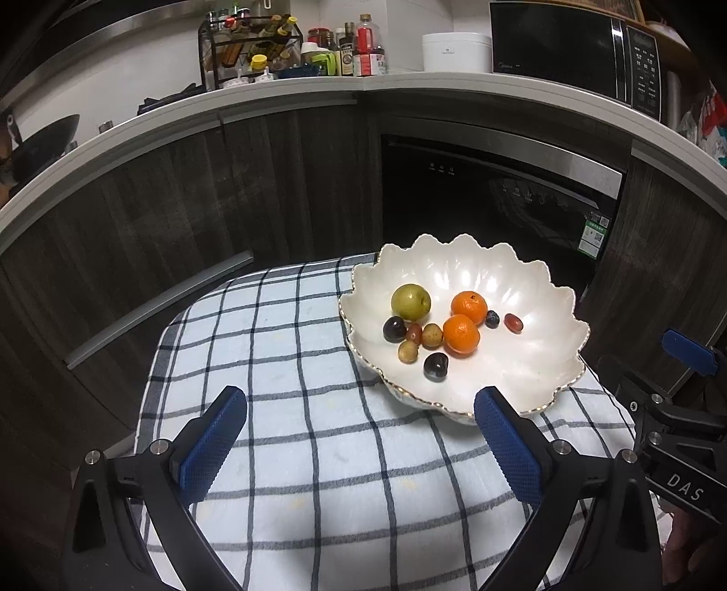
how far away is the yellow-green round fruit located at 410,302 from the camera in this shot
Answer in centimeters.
32.2
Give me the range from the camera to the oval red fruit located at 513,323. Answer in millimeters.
317
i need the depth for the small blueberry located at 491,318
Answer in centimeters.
32.5
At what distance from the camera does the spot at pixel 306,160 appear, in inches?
23.8
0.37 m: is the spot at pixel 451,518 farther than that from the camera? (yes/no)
No
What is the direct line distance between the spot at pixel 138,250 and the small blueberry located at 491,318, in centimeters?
65.4
